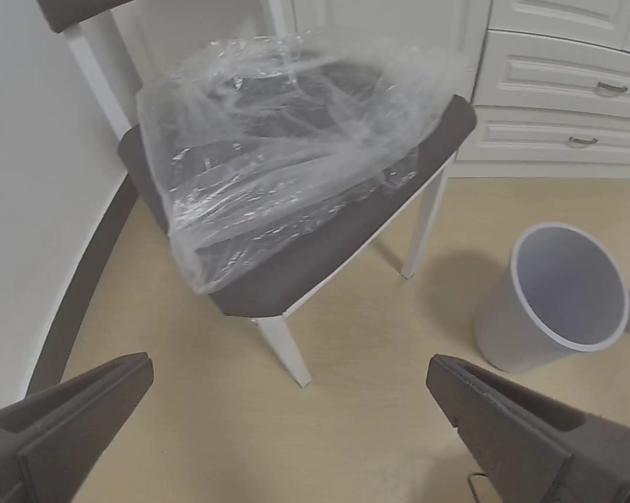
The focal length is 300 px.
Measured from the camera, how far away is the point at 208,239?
0.579 ft

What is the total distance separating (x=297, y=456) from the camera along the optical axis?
517 millimetres

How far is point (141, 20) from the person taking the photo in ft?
1.53

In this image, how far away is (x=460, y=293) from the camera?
669 millimetres

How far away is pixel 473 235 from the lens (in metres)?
0.75

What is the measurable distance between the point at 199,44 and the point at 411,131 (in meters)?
0.54

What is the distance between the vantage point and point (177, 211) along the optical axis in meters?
0.18

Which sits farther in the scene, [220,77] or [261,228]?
[220,77]

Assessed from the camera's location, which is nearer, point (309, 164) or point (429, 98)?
point (309, 164)

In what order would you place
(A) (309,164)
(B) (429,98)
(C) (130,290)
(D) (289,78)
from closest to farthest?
(A) (309,164)
(B) (429,98)
(D) (289,78)
(C) (130,290)

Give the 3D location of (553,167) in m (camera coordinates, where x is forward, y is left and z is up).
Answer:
(0.792, -0.747, 0.235)

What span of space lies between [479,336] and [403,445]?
256 millimetres

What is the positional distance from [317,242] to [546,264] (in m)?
0.54

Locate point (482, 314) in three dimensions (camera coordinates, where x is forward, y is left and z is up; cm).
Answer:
(56.9, -33.2, -13.0)

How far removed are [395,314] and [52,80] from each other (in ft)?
3.26

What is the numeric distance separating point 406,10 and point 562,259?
0.56m

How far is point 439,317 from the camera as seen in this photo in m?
0.64

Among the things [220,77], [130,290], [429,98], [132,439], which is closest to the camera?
[429,98]

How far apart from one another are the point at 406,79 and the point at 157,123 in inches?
10.19

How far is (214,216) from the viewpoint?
0.591 feet

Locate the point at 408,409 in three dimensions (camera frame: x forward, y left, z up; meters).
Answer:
(0.549, -0.180, -0.304)

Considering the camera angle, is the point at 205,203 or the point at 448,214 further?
the point at 448,214

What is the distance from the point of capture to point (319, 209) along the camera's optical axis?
8.54 inches
